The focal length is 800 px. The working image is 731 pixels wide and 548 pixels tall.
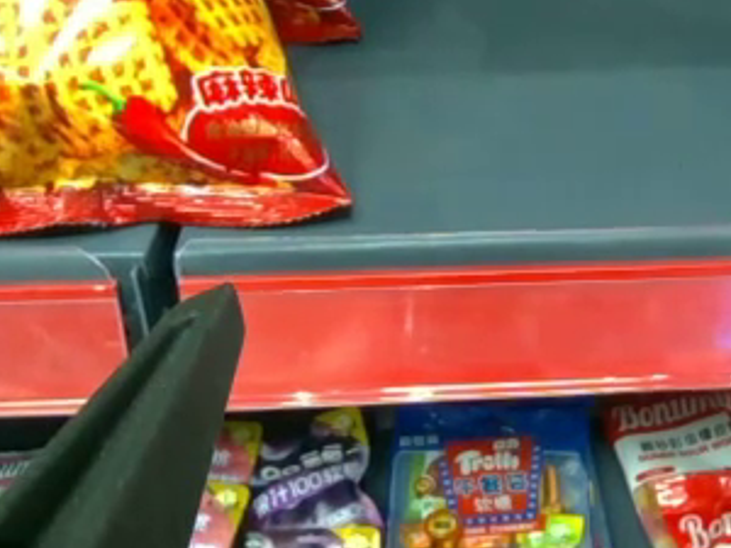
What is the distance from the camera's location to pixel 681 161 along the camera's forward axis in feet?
0.807

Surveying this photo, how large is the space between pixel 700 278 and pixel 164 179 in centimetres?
15.4

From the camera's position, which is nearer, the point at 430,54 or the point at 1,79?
the point at 1,79

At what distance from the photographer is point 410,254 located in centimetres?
22.5

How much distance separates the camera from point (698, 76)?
0.289 metres

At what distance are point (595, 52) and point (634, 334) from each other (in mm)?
136

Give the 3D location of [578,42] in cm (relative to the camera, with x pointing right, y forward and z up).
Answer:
(8.5, 31.4, 9.2)

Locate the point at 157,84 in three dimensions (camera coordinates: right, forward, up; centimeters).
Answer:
(-5.2, 22.2, 4.9)

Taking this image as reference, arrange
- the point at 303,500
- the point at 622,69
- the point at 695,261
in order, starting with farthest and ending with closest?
the point at 303,500 → the point at 622,69 → the point at 695,261

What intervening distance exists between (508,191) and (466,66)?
8.2cm

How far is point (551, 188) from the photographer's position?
9.45 inches

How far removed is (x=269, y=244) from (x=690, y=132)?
145 mm

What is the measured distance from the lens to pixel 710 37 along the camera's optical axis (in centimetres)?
31.2

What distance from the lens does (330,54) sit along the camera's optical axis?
0.319m

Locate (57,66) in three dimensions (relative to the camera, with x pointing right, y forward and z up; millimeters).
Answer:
(-76, 219, 51)

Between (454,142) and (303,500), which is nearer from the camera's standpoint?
(454,142)

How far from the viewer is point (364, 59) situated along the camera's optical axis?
1.028 ft

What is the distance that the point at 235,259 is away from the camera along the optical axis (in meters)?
0.231

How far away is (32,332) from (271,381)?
0.220ft

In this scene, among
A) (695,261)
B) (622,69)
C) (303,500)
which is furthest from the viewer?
(303,500)

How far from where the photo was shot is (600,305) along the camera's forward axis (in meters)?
0.220

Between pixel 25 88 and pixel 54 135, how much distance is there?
0.013m
